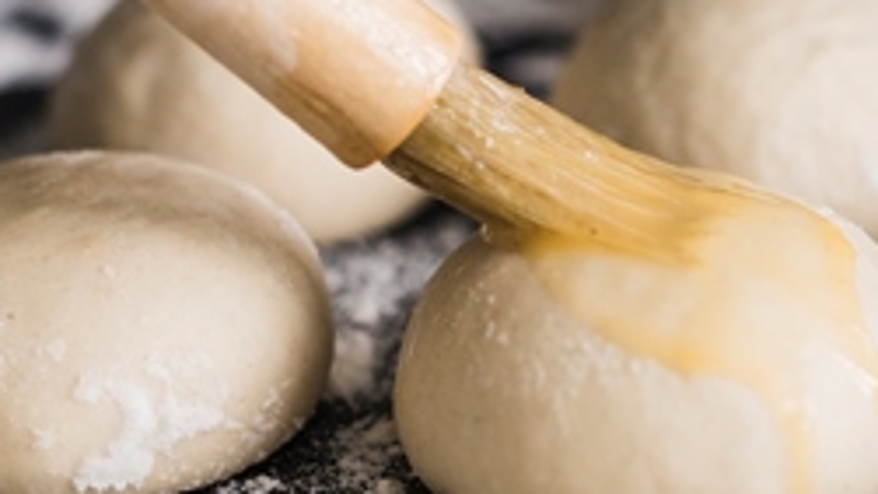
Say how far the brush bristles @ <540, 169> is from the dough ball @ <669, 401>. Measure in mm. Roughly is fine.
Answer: 37
